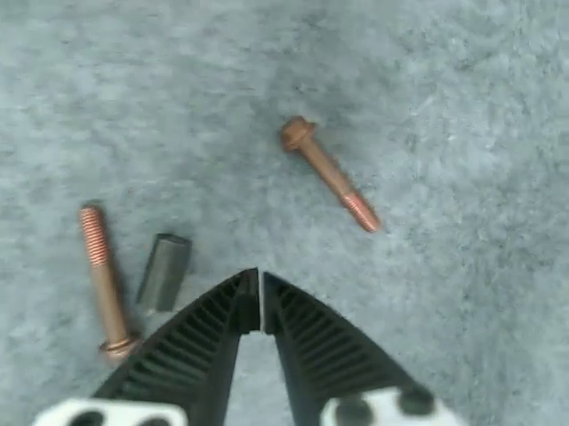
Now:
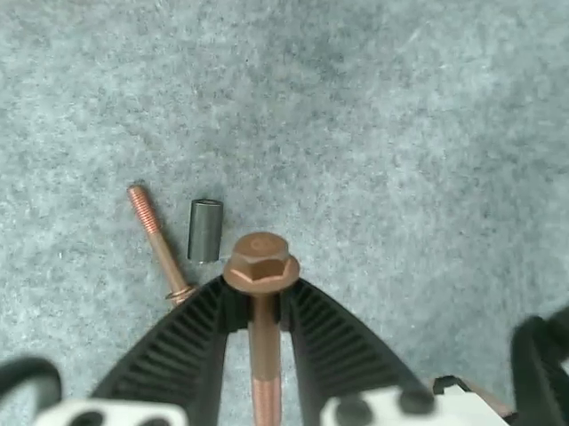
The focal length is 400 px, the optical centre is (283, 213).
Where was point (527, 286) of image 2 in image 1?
[495, 377]
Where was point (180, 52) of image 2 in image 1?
[175, 66]
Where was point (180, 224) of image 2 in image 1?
[134, 259]
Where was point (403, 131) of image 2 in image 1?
[399, 197]
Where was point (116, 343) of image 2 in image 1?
[21, 396]
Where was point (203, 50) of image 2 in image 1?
[203, 68]
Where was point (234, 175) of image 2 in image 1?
[209, 212]
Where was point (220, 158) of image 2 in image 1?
[198, 190]
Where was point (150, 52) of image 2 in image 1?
[141, 58]
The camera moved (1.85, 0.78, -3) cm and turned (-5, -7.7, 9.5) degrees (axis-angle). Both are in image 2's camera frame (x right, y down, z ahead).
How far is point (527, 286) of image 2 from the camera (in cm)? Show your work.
In image 1: (495, 377)
Lens distortion: small
Without the rotation = (495, 377) rotated by (5, 7.7, -9.5) degrees = (586, 307)
Shift in x = 586 - 527 = 59 px
Pixels from centre = 586 - 283 = 303 px
Depth = (focal length * move right - pixels from centre * move ahead) / shift = (400 * 1.85 - 303 * (-3)) / 59 = (740 - (-909)) / 59 = 1649 / 59 = 27.9 cm
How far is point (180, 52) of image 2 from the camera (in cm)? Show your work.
In image 1: (175, 66)
Lens distortion: small
Without the rotation = (175, 66) rotated by (5, 7.7, -9.5) degrees = (203, 46)
Shift in x = 203 - 180 = 23 px
Pixels from centre = 203 - 283 = -80 px
Depth = (focal length * move right - pixels from centre * move ahead) / shift = (400 * 1.85 - (-80) * (-3)) / 23 = (740 - 240) / 23 = 500 / 23 = 21.7 cm
